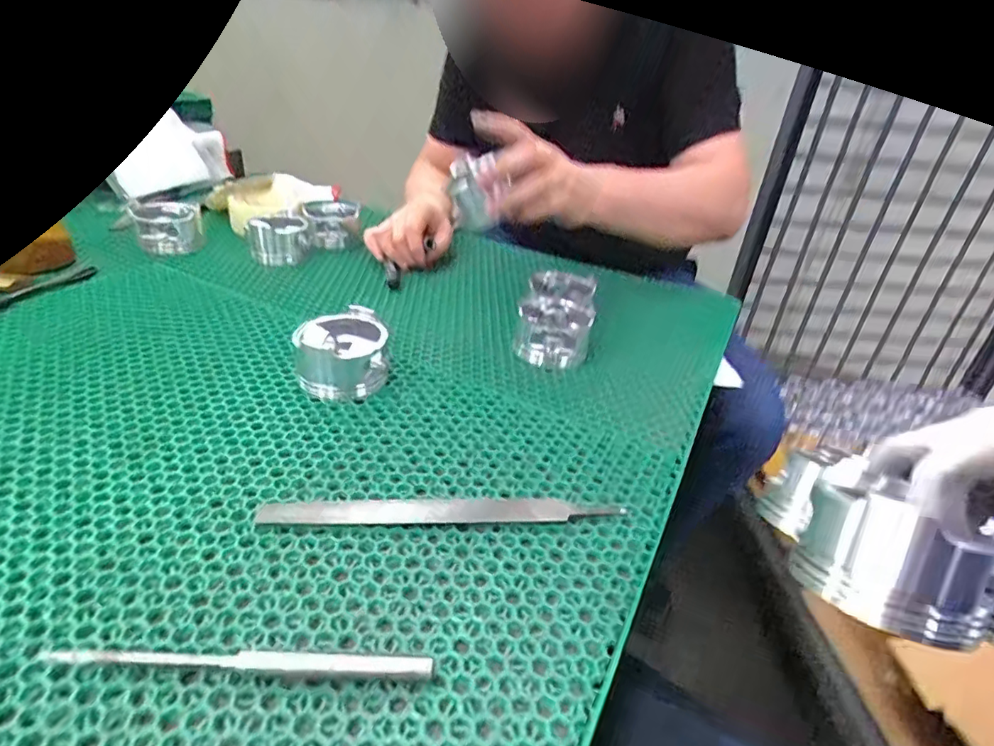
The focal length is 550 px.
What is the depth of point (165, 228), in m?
0.697
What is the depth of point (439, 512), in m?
0.366
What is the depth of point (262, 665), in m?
0.267
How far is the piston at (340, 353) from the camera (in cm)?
48.9
